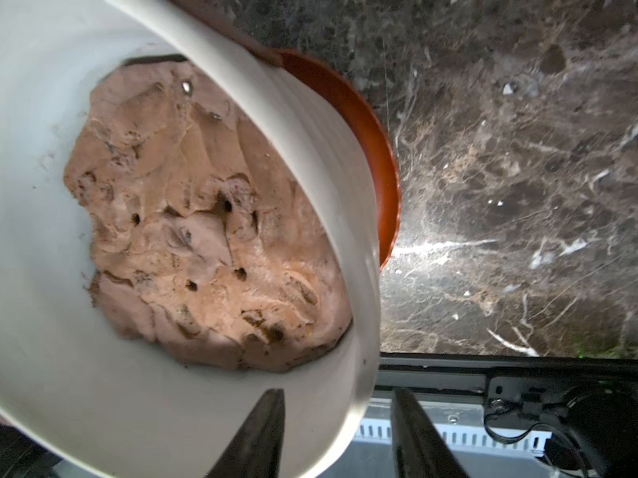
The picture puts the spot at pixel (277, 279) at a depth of 0.151 metres.
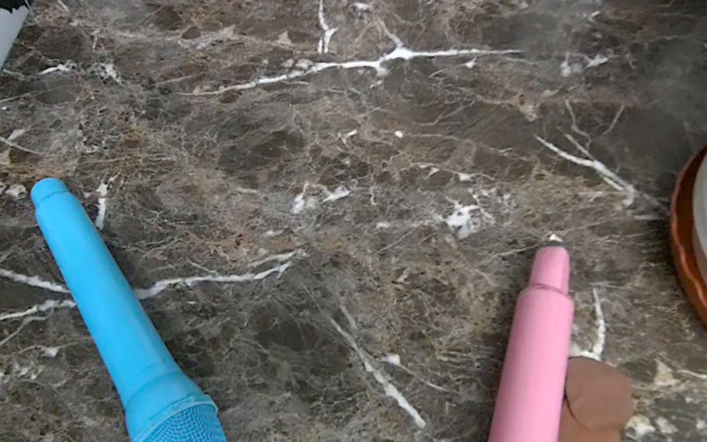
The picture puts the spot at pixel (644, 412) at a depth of 0.313 metres.
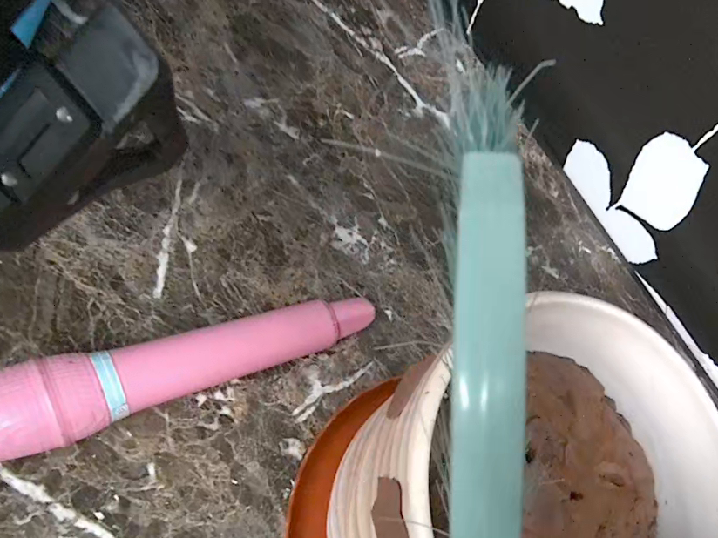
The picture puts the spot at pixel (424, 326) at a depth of 0.461 metres.
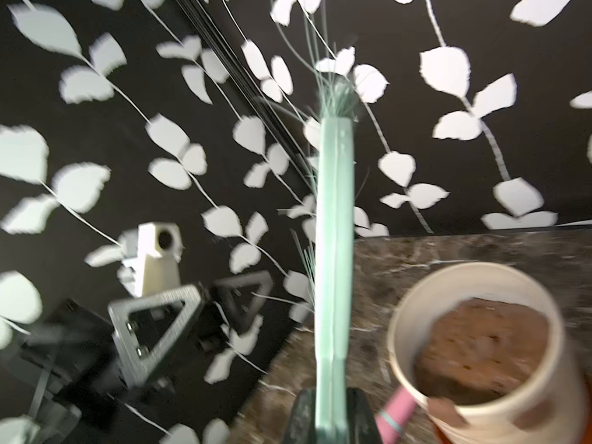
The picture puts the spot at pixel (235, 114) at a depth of 0.853 metres.
